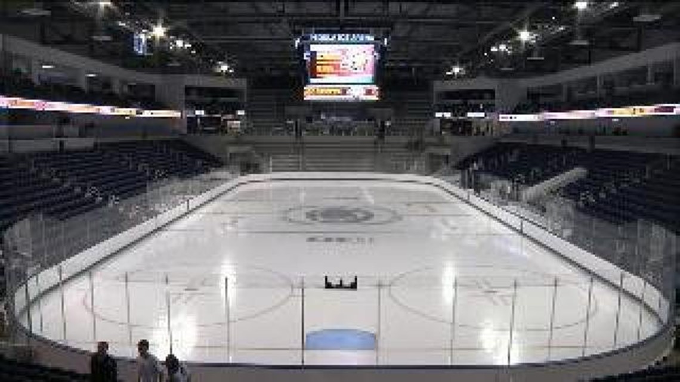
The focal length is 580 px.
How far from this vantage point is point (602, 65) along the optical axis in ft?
91.6

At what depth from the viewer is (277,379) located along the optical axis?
797cm

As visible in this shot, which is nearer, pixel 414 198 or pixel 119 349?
pixel 119 349

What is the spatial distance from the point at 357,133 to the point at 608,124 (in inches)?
637

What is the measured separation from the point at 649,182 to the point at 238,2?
14.7 m

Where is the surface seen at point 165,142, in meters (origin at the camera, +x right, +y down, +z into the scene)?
(-10.36, -2.90, 34.44)

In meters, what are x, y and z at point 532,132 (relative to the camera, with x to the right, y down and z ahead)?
(11.73, -3.59, 35.28)

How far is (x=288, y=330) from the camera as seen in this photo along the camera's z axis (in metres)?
9.52

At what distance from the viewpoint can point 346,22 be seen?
21.2 m

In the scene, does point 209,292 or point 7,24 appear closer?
point 209,292

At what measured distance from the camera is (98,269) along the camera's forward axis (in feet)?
44.5

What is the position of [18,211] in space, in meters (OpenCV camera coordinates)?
(-7.94, 0.52, 14.34)

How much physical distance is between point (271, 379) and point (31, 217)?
6.12 meters

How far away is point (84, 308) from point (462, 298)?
704 cm

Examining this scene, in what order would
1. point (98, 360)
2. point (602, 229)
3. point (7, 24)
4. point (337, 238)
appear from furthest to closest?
point (7, 24), point (337, 238), point (602, 229), point (98, 360)

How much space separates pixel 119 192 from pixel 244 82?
84.6 feet

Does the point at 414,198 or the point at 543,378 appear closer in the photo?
the point at 543,378

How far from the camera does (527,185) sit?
21.4 metres

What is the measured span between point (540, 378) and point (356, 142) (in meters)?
30.9

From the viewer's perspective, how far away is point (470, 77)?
132 ft

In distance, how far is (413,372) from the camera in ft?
26.1

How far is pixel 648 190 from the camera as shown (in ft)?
57.2

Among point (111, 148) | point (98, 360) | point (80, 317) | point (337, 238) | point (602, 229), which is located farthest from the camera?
point (111, 148)
